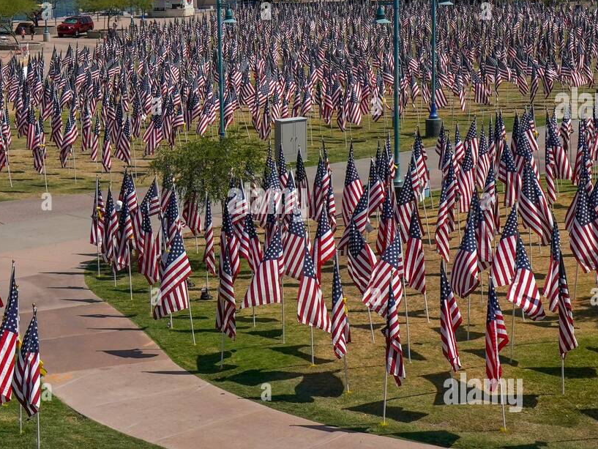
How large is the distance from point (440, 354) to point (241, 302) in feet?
16.8

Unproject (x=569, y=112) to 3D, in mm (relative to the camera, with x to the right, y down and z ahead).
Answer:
(9137, -3789, 42070)

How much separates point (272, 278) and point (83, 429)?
517 cm

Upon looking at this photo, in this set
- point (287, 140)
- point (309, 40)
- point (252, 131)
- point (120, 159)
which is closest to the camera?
point (287, 140)

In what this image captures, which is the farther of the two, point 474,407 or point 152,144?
point 152,144

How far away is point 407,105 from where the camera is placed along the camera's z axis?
54946mm

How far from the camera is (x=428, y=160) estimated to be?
4018 centimetres

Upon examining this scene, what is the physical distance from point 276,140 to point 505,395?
710 inches

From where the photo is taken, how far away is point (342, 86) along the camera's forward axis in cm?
5353

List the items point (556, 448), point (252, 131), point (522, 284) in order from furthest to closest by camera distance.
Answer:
point (252, 131), point (522, 284), point (556, 448)

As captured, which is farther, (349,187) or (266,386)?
(349,187)

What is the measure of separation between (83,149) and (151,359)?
2345cm

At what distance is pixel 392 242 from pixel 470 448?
14.3 ft

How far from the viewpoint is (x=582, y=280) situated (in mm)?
25052

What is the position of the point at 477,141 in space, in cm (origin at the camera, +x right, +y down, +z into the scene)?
(467, -216, 3244)

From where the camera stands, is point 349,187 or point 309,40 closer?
point 349,187

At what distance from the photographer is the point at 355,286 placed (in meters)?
25.6

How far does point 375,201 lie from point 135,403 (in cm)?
1058

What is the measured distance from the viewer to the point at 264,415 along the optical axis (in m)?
18.0

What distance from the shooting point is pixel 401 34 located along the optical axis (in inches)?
2923

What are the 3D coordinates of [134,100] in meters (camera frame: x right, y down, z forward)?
(-6.10, -4.58, 45.65)

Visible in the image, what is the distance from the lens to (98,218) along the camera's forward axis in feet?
87.6

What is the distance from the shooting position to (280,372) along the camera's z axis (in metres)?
20.1
